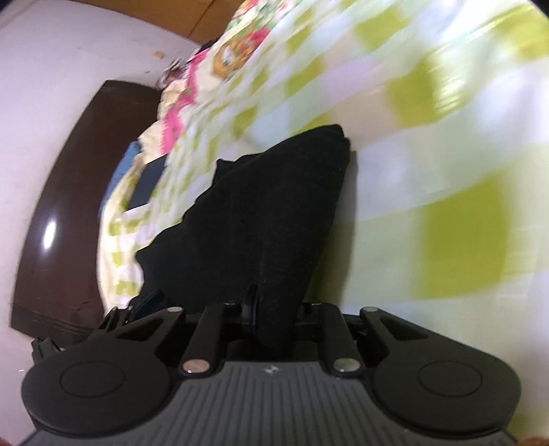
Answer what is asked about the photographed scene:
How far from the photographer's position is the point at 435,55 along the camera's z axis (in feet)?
0.400

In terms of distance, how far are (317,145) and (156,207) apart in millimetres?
634

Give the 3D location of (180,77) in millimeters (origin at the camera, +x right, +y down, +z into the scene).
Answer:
(-516, -874, 1177)

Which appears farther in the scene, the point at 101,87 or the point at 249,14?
the point at 101,87

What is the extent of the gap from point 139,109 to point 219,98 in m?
1.035

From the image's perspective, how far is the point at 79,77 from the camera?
3.633 feet

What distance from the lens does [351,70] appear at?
0.194m

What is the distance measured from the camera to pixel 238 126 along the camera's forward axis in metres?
0.334

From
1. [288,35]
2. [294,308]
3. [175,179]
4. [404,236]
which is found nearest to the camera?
[294,308]

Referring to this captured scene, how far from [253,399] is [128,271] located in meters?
0.755

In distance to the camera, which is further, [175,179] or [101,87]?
[101,87]

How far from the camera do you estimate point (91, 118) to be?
3.523 ft

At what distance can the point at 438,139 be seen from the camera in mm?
119

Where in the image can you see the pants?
(268, 213)

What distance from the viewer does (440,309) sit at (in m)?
0.096

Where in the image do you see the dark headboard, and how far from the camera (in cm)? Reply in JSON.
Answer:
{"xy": [62, 213], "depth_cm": 89.1}

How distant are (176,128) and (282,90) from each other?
2.382ft

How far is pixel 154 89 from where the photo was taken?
130.9 centimetres

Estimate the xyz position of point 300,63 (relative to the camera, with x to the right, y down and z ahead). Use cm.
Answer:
(3.4, -21.0, 26.8)
